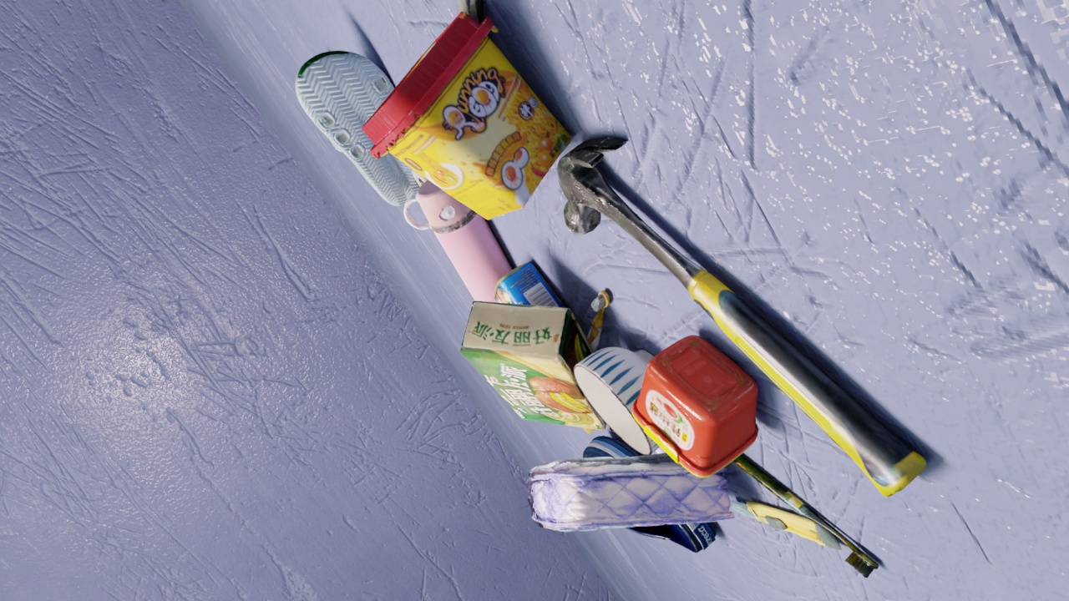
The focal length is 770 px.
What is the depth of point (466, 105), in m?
0.532
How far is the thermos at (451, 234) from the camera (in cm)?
98.5
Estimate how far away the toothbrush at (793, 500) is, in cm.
68.5
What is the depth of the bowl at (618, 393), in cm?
77.7
